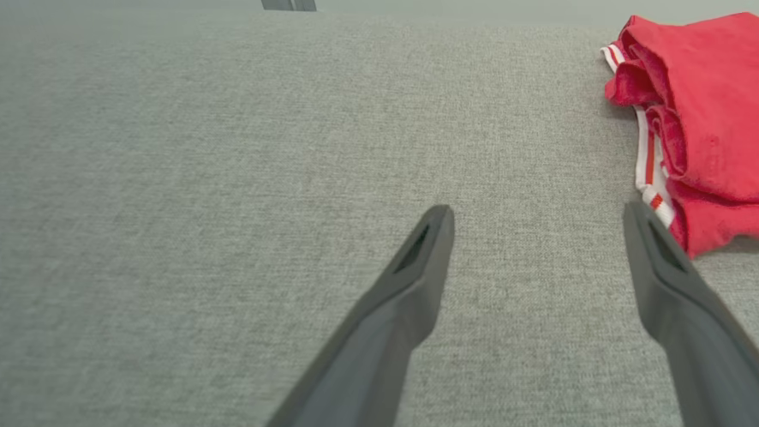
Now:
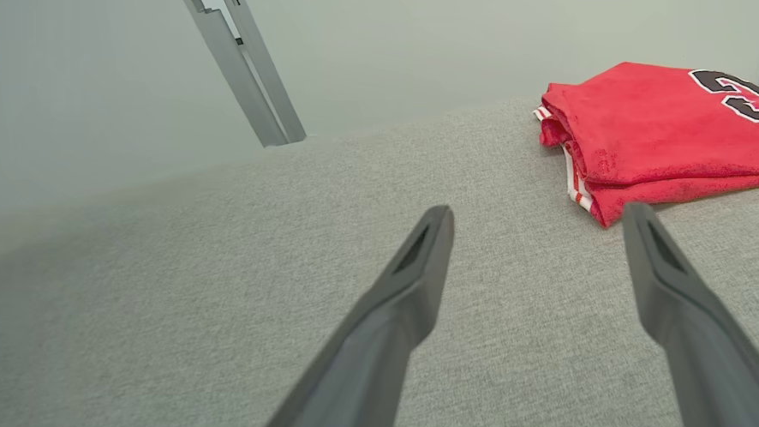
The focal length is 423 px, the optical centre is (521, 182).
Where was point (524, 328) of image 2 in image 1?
[527, 414]
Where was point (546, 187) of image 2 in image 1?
[602, 165]
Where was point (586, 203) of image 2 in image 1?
[666, 214]
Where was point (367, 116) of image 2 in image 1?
[390, 4]
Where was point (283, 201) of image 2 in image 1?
[229, 85]
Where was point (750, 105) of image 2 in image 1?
out of view
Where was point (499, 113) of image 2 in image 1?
[553, 39]
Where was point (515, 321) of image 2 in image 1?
[514, 393]
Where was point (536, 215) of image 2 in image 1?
[581, 208]
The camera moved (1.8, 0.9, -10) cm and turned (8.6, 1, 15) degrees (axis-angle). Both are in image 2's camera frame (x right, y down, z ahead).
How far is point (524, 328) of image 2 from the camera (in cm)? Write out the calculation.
Same point in image 1: (527, 414)
Lens distortion: small
With the camera's turn undone = (527, 414) rotated by (-8.6, -1, -15) degrees = (595, 494)
Shift in y = 494 - 328 = 166 px
Pixels from centre = 494 - 182 = 312 px
Depth = (focal length × move down - pixels from centre × move ahead) / shift = (423 × 0.9 - 312 × (-10)) / 166 = (380.7 - (-3120)) / 166 = 3500.7 / 166 = 21.1 cm
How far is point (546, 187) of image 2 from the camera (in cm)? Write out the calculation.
Same point in image 1: (602, 165)
Lens distortion: small
With the camera's turn undone = (602, 165) rotated by (-8.6, -1, -15) degrees = (596, 208)
Shift in x = 596 - 546 = 50 px
Pixels from centre = 596 - 521 = 75 px
Depth = (focal length × move right - pixels from centre × move ahead) / shift = (423 × 1.8 - 75 × (-10)) / 50 = (761.4 - (-750)) / 50 = 1511.4 / 50 = 30.2 cm
